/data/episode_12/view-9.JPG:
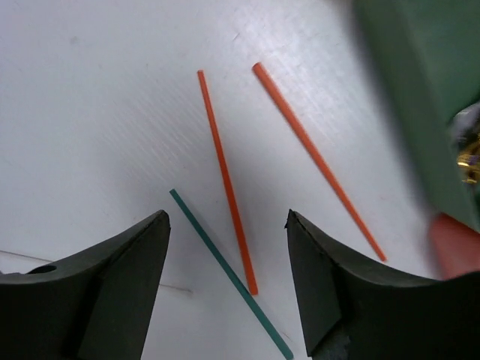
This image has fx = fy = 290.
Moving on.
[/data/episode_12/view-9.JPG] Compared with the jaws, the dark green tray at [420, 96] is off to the right.
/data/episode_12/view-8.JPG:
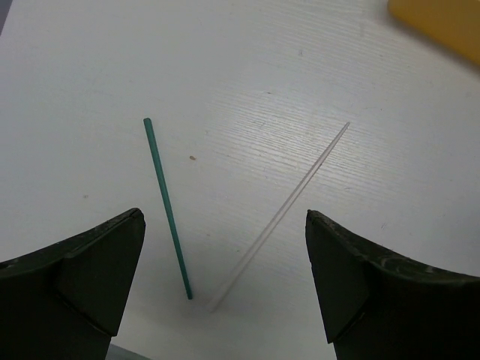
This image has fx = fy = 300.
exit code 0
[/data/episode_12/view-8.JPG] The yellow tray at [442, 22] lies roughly 27.8cm from the fingertips.
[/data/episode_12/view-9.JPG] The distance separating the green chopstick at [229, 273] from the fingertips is 12.1cm.
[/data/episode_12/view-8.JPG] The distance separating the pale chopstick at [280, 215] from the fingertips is 15.2cm.
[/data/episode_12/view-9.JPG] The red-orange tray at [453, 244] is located 16.6cm from the end effector's fingertips.
